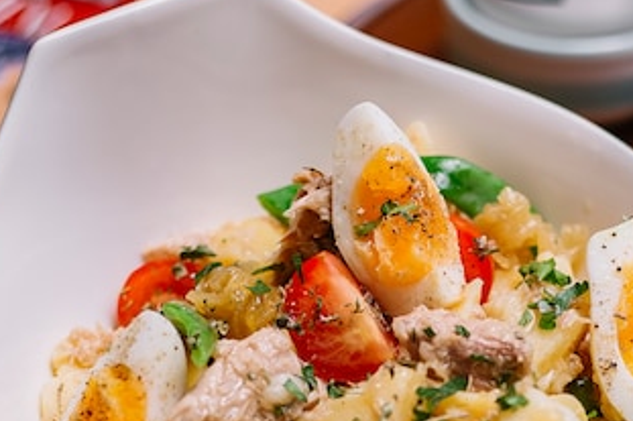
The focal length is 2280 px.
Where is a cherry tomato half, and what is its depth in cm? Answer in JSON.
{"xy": [334, 322], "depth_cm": 52.1}
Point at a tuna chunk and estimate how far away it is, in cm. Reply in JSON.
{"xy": [241, 393], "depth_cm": 49.6}
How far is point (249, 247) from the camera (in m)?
0.563
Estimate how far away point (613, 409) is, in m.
0.510
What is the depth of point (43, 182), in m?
0.547
